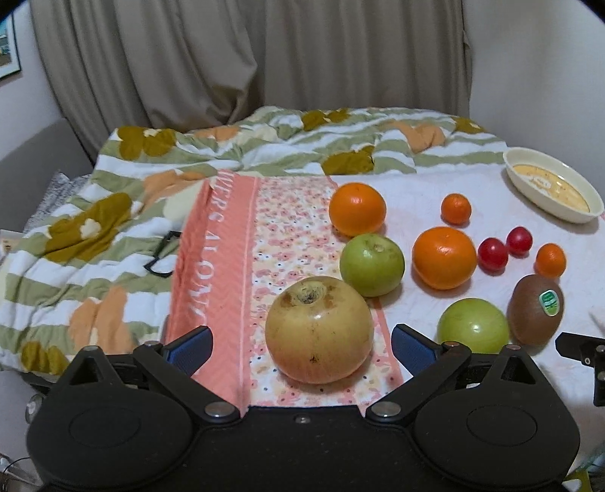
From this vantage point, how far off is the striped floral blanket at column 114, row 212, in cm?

72.0 cm.

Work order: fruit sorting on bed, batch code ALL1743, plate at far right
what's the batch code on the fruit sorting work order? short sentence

The batch code is ALL1743.

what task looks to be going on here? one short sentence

The gripper seems to be picking up fruit laid out on a bed, perhaps to put in the bowl.

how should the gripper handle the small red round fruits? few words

Gently, with very light grip force

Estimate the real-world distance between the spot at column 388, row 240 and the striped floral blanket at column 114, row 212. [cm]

83.1 cm.

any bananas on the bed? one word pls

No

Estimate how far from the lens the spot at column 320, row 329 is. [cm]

15.6 cm.

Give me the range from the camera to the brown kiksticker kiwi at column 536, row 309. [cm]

15.9 cm.

